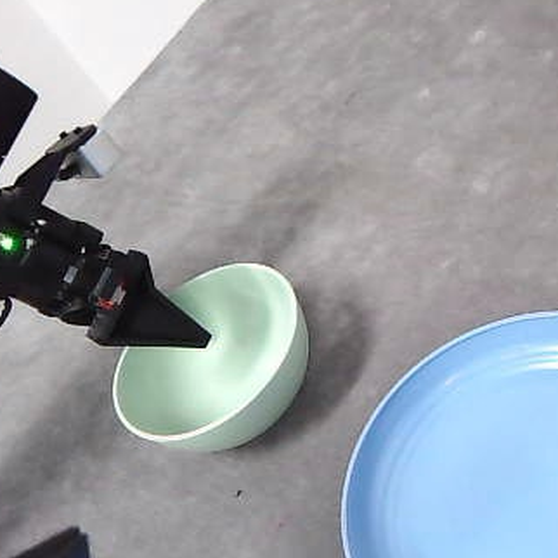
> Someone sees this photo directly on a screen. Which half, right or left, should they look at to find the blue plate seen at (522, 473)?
Right
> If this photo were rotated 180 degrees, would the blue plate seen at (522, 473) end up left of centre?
Yes
